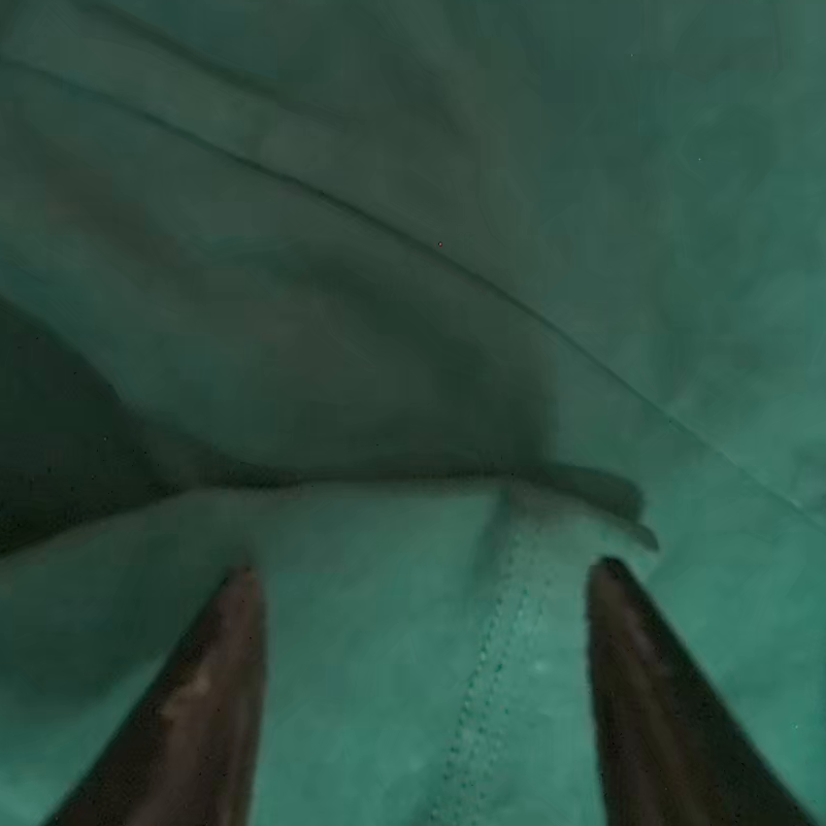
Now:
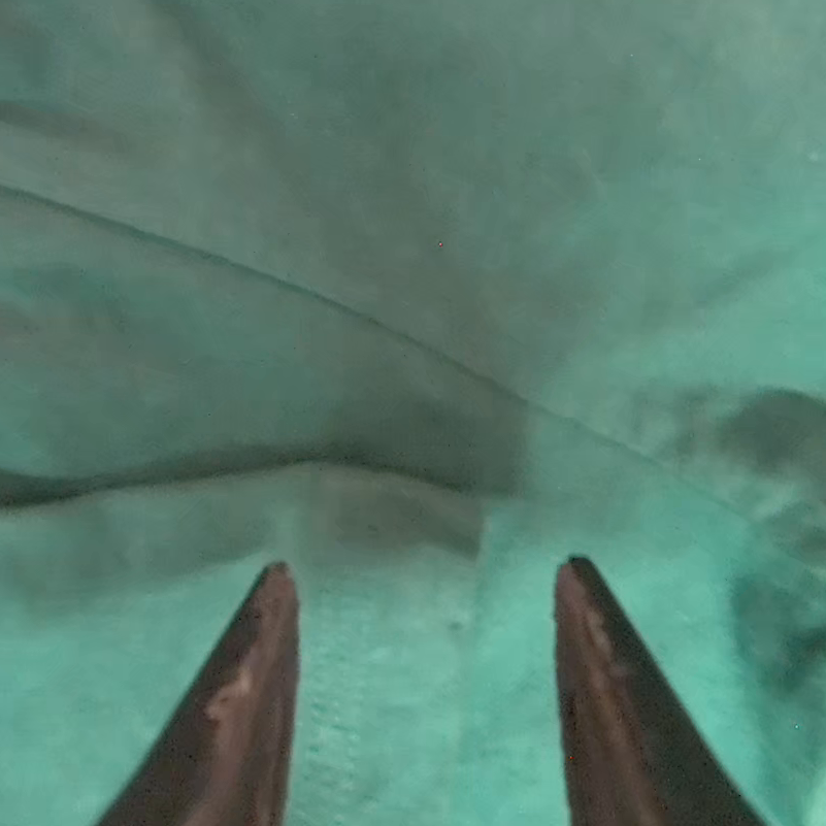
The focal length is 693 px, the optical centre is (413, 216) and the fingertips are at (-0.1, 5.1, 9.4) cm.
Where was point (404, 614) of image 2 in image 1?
[569, 631]
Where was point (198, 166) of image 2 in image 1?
[462, 181]
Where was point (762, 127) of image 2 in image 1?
out of view
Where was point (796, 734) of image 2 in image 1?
out of view
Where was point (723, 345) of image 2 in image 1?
out of view
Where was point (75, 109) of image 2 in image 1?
[346, 105]
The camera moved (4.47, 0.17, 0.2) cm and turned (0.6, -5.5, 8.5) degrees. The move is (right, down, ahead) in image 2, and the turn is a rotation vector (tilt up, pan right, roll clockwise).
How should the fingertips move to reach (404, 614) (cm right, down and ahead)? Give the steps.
In image 1: (569, 631)
Lens distortion: small
Without the rotation = (569, 631) rotated by (-0.6, 5.5, -8.5) degrees = (705, 620)
Disparity in x = 705 - 404 = 301 px
Pixels from centre = 705 - 413 = 292 px
Depth = (focal length * move right - pixels from centre * move ahead) / disparity = (693 * 4.47 - 292 * 0.2) / 301 = (3097.71 - 58.4) / 301 = 3039.31 / 301 = 10.1 cm
Right of the camera: about -0.1 cm
Down from the camera: about 5.4 cm
From the fingertips = (right, down, depth) - fingertips = (-0.1, 5.4, 10.1) - (-0.1, 5.1, 9.4) = (0.0, 0.3, 0.7) cm
Would closing now pinch that exact spot? yes
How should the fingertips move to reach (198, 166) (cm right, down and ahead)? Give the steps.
In image 1: (462, 181)
Lens distortion: small
Without the rotation = (462, 181) rotated by (-0.6, 5.5, -8.5) degrees = (524, 176)
Disparity in x = 524 - 198 = 326 px
Pixels from centre = 524 - 413 = 111 px
Depth = (focal length * move right - pixels from centre * move ahead) / disparity = (693 * 4.47 - 111 * 0.2) / 326 = (3097.71 - 22.2) / 326 = 3075.51 / 326 = 9.4 cm
Right of the camera = (x - centre x) * depth / focal length = (198 - 413) * 9.4 / 693 = -2.9 cm
Down from the camera = (y - centre y) * depth / focal length = (166 - 216) * 9.4 / 693 = -0.7 cm
From the fingertips = (right, down, depth) - fingertips = (-2.9, -0.7, 9.4) - (-0.1, 5.1, 9.4) = (-2.8, -5.8, 0.0) cm
Would closing now pinch that exact spot? no
